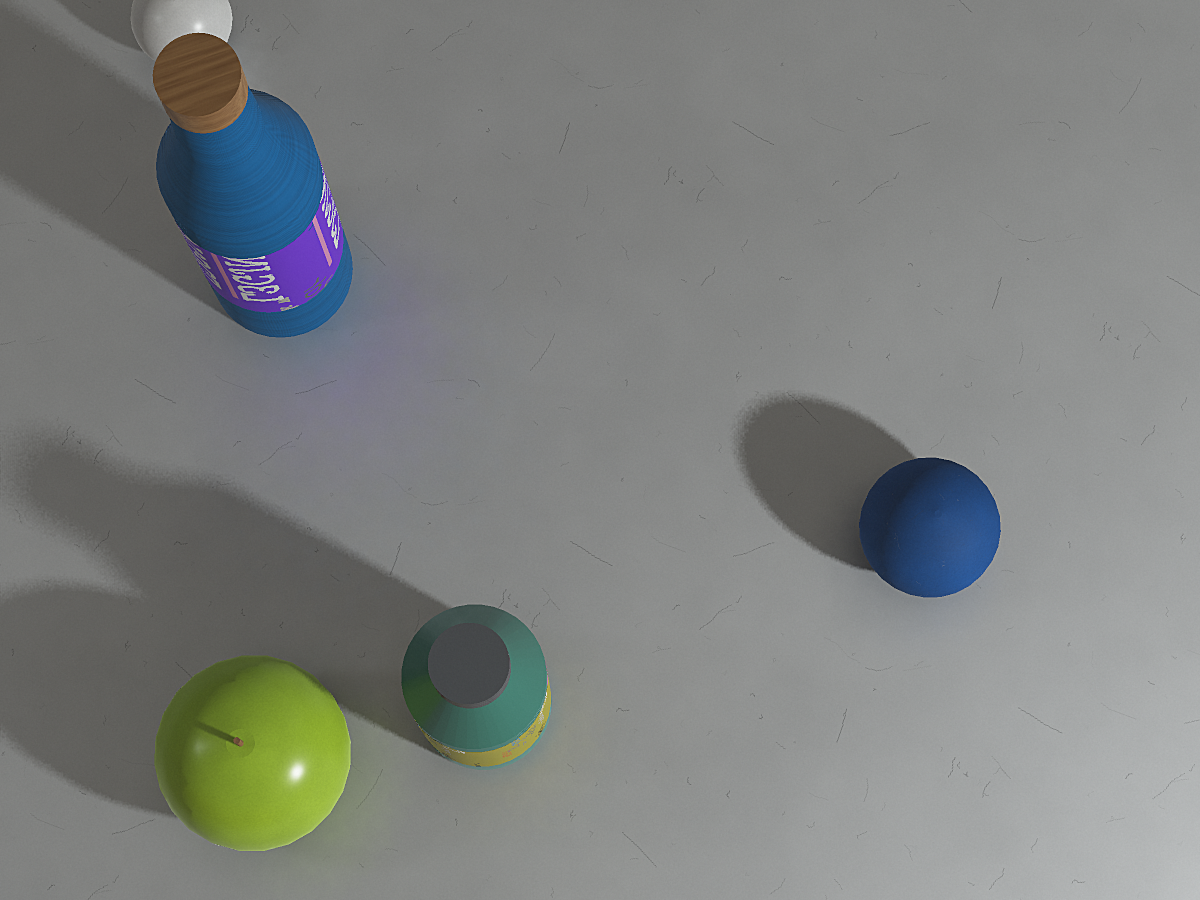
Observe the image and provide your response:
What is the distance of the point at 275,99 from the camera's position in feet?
3.145

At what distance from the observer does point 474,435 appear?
3.544 feet

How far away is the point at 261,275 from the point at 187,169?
82mm

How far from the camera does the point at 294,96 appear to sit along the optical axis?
3.652 ft

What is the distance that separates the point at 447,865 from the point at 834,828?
0.517 feet

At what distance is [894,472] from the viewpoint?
1033 millimetres

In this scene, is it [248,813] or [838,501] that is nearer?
[248,813]

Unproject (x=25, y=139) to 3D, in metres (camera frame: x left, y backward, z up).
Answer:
(0.248, -1.109, 0.134)

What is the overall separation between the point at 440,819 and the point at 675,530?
0.153 meters

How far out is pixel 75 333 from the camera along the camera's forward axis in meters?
1.091

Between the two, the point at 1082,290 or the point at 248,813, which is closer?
the point at 248,813

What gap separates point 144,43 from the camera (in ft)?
3.569

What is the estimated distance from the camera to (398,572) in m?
1.068

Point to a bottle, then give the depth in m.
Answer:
[477, 686], 0.939 m

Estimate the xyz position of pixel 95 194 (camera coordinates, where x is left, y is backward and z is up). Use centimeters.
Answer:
(21.6, -110.4, 11.0)

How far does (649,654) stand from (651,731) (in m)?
0.032

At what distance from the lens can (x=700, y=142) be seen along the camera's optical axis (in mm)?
1108
